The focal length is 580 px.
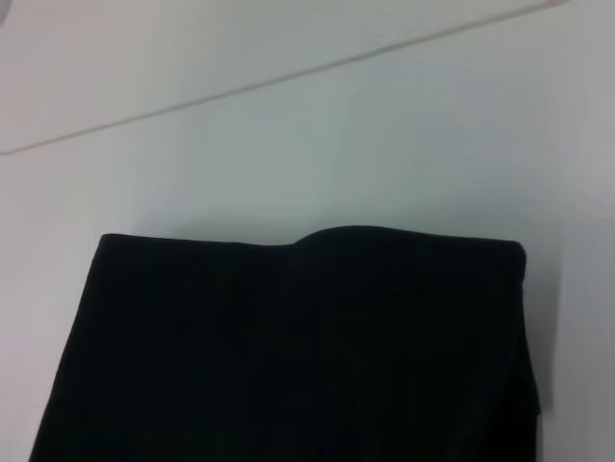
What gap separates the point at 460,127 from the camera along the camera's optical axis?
0.286 m

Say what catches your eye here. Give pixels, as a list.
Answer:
- shirt (307, 346)

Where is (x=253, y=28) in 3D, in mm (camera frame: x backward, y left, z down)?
(-427, 44, -149)

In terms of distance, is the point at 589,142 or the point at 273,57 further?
the point at 273,57

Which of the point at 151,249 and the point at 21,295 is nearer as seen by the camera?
the point at 151,249

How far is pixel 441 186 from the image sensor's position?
27.8 centimetres

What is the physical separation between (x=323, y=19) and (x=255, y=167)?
0.110 metres

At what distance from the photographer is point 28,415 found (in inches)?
15.24

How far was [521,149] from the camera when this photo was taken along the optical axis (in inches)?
10.35

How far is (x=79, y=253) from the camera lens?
43.4cm

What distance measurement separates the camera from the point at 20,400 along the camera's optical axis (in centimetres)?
39.9

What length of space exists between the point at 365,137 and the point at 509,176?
88mm

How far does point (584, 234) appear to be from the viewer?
0.760 ft

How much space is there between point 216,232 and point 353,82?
12.2 cm

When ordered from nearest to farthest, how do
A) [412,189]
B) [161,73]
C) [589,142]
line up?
1. [589,142]
2. [412,189]
3. [161,73]

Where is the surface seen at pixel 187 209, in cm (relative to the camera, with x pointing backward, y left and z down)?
(-38.3, 8.3, -1.5)

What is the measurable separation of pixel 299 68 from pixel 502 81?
14.1 cm

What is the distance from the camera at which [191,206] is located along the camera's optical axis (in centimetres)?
38.2
